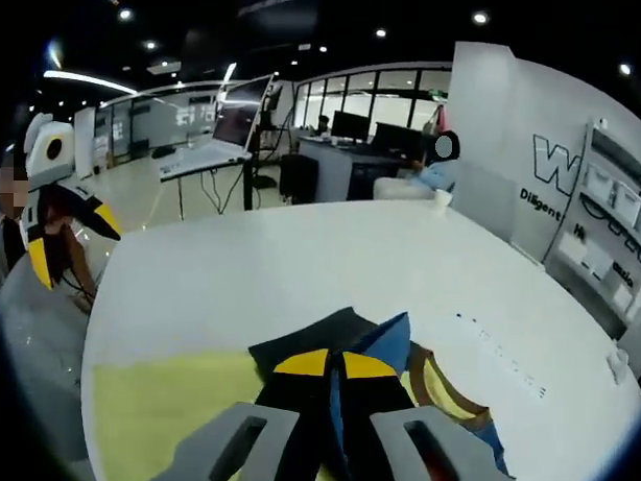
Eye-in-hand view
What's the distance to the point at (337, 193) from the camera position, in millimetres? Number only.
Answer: 2272
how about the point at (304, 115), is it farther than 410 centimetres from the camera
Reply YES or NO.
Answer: YES
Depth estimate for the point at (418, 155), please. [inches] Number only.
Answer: 88.2
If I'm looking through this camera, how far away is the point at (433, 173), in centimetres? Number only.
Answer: 169.3
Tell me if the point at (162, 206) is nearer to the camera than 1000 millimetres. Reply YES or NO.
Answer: NO
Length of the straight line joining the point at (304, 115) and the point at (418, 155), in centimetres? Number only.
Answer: 480.0
